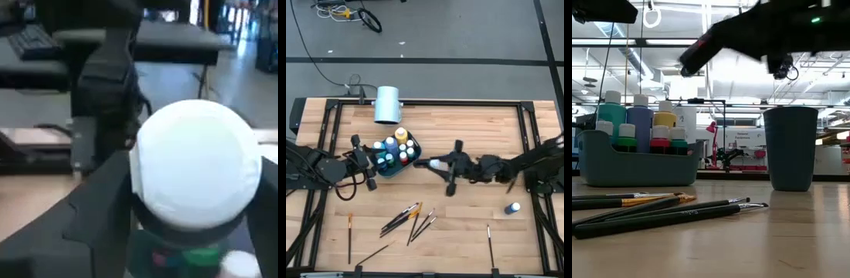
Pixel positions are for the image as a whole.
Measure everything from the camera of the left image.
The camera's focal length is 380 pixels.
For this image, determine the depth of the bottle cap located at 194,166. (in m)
0.086 metres
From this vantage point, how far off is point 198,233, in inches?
3.6 inches
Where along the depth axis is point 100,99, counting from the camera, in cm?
52.8 centimetres
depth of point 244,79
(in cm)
474.0 centimetres
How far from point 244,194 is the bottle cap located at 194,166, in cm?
1.3 centimetres
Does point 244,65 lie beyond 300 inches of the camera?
no
